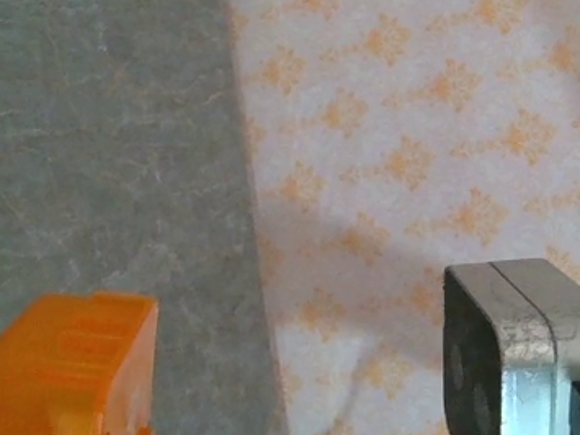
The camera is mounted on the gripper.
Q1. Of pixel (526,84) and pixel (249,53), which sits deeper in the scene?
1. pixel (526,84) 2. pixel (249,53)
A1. 2

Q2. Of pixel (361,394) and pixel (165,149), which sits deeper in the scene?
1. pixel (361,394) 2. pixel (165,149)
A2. 1

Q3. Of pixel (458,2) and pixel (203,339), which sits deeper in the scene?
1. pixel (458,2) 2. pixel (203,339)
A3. 1

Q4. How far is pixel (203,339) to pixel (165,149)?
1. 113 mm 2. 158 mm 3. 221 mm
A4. 2

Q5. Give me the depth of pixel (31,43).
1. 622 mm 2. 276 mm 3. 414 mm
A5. 3

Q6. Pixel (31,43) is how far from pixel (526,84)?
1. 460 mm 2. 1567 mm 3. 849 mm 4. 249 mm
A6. 1

